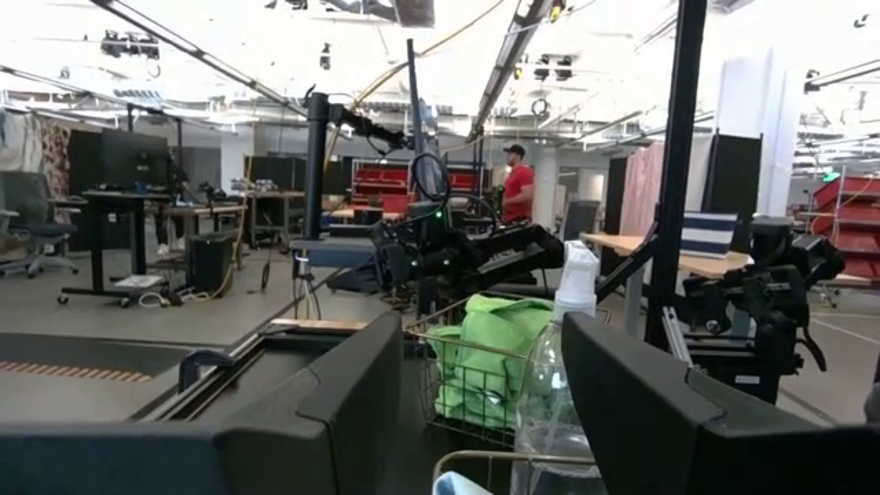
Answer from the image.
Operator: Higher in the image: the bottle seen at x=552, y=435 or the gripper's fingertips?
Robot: the gripper's fingertips
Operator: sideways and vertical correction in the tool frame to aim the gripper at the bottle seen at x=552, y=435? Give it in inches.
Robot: 2.8 inches right and 7.6 inches down
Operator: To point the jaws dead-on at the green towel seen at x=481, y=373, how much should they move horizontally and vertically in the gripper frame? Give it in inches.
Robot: 1.3 inches right and 10.2 inches down
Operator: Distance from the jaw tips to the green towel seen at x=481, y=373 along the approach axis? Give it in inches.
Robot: 13.8 inches
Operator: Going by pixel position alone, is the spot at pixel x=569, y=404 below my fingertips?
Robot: yes
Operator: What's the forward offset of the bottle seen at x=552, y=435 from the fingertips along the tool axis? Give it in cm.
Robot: 17.5 centimetres
